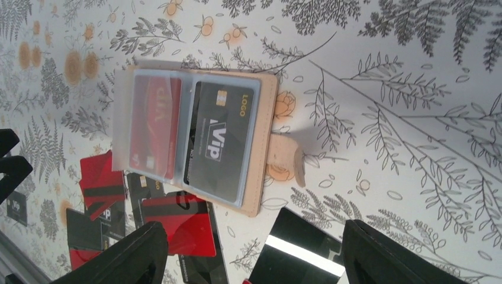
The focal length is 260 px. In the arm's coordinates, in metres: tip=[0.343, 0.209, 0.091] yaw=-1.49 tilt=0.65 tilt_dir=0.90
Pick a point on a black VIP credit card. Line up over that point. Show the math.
Black VIP credit card: pixel (222, 100)
Spot straight below the gripper: (320, 193)
Gap right in the picture ≈ -0.071 m
Gap up in the picture ≈ 0.065 m
Picture right, in the arm's axes = (cos(yaw), sin(yaw)) = (cos(-1.49), sin(-1.49)) = (0.081, -0.997)
Picture up, in the arm's axes = (-sin(yaw), cos(yaw)) = (0.997, 0.081)
Move = gap right × picture right + gap up × picture up = -0.071 × (0.081, -0.997) + 0.065 × (0.997, 0.081) = (0.059, 0.076) m
Goal = tip + move = (0.343, 0.209) + (0.059, 0.076) = (0.402, 0.285) m
Length of the move = √(0.059² + 0.076²) = 0.096 m
Already lined up (within 0.02 m)? 0.096 ≥ 0.02, so no
